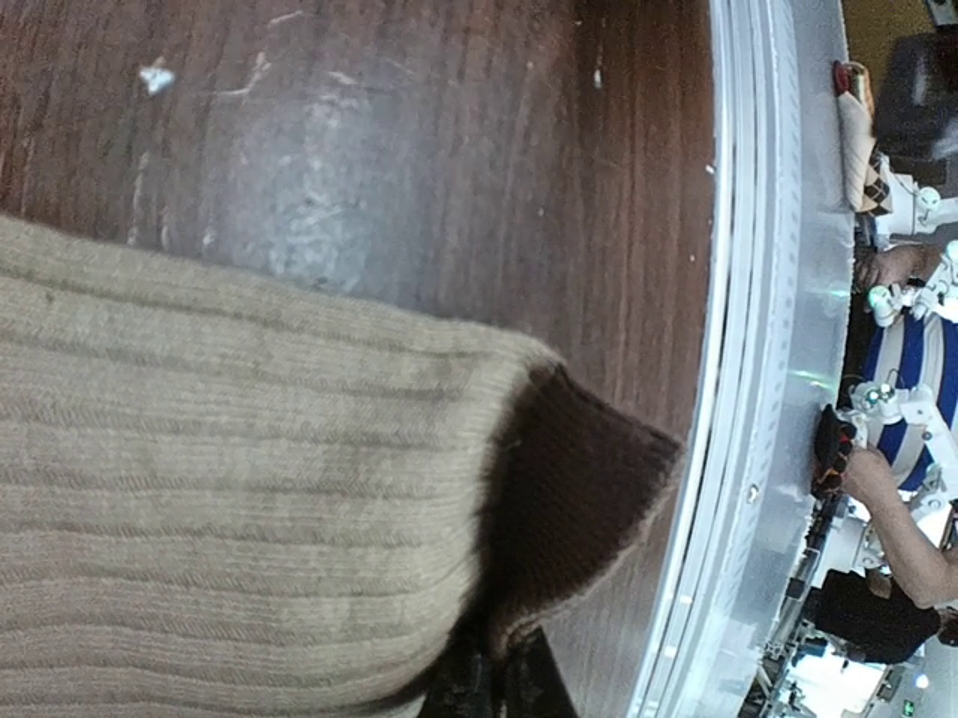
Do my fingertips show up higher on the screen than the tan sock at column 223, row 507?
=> No.
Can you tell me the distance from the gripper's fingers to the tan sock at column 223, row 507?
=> The fingertips are 0.065 m from the tan sock at column 223, row 507.
